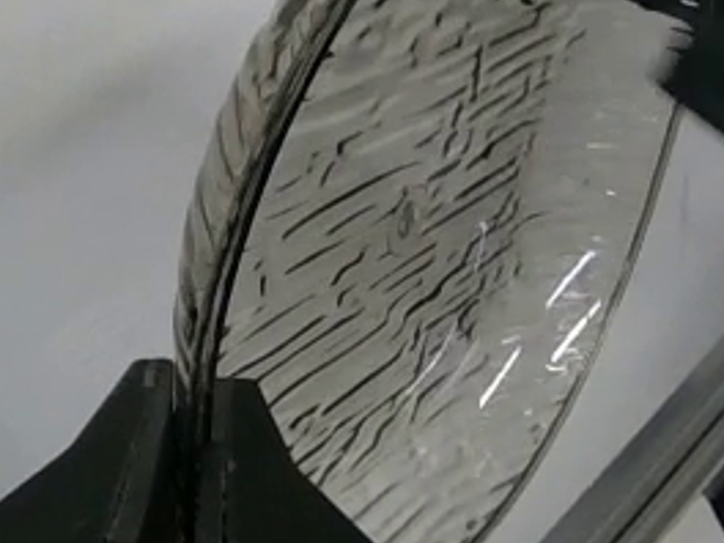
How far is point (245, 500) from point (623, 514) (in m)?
0.461

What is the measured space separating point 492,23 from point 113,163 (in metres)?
0.240

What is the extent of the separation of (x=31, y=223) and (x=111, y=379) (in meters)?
0.063

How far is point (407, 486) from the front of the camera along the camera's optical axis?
0.670 ft

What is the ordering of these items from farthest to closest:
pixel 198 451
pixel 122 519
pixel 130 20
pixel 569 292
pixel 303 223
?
pixel 130 20 → pixel 569 292 → pixel 303 223 → pixel 198 451 → pixel 122 519

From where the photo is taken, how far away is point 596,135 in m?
0.216

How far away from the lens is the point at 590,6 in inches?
7.64

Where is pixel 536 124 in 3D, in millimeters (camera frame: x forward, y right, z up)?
(202, 31, 27)

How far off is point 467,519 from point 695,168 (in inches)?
15.75

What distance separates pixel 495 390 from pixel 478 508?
2.4 centimetres

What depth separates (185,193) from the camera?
0.404m

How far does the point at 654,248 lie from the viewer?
0.552 metres

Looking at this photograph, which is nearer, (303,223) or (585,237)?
(303,223)

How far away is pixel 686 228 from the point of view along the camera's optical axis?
568 mm

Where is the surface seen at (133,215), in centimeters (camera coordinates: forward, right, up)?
(39.1, -8.5, 2.1)

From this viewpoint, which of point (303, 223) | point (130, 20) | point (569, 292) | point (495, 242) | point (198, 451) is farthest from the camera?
point (130, 20)

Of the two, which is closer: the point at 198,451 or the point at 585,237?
the point at 198,451

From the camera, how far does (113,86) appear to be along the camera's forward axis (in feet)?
1.281

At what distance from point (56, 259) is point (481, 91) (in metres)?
0.230

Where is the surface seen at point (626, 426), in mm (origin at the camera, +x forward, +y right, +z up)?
(534, 125, -74)

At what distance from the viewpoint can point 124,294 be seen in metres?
0.388

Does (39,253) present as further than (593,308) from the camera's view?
Yes

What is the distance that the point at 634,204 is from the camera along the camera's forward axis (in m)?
0.232
